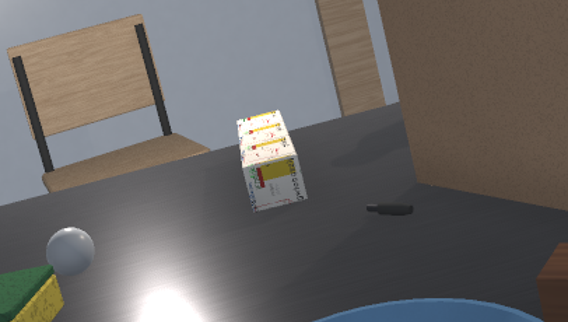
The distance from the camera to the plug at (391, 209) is 59.0cm.
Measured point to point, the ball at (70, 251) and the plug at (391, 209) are 22.8cm apart.
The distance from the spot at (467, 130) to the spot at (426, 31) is 7.3cm.
